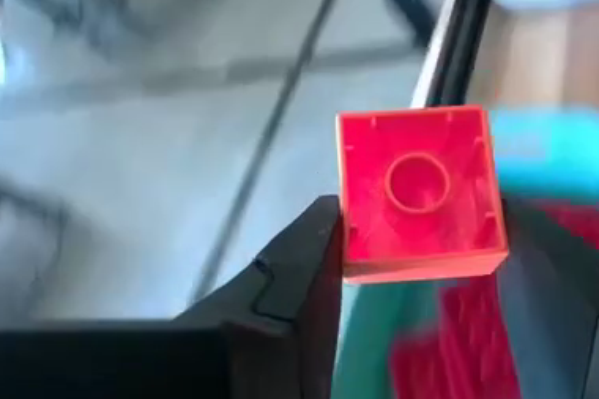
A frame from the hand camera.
[INFO] width (the red block at pixel (420, 185)): 30 mm.
[INFO] the red block at pixel (420, 185) distance to camera: 100 mm.
